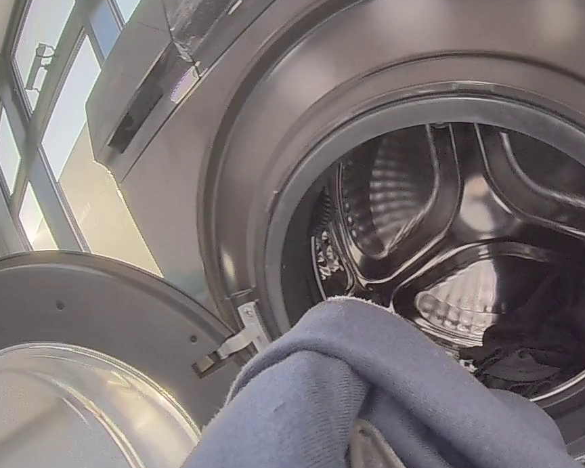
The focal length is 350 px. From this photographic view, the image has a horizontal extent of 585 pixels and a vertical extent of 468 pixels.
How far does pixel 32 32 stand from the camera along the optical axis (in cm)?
183.3

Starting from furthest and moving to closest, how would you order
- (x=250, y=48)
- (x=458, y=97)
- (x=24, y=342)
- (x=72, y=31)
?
(x=72, y=31) → (x=24, y=342) → (x=250, y=48) → (x=458, y=97)

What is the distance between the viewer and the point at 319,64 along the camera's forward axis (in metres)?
0.217

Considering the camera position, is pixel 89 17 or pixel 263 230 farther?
pixel 89 17

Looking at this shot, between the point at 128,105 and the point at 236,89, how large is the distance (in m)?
0.141

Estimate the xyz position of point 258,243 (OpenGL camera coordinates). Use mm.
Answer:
(-30, -8, -310)

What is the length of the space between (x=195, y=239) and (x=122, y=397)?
0.544ft

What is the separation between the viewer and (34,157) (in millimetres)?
2316

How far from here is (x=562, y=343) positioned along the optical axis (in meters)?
0.300

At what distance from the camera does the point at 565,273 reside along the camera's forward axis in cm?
32.7

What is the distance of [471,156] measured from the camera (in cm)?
42.4

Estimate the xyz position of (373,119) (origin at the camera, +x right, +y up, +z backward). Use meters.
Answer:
(0.049, 0.071, -0.207)

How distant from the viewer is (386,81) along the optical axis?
19.8 centimetres

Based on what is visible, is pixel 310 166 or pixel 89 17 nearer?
pixel 310 166

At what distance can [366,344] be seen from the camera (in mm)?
87

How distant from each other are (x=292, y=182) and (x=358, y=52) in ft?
0.338

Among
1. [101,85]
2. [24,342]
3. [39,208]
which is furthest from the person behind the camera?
[39,208]

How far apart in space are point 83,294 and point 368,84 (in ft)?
0.968

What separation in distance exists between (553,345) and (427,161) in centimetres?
28.9

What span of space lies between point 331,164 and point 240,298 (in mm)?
181

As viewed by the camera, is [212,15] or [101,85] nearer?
[212,15]

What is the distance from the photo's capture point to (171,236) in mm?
374

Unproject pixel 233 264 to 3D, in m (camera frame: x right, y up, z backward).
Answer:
(-0.058, -0.029, -0.340)
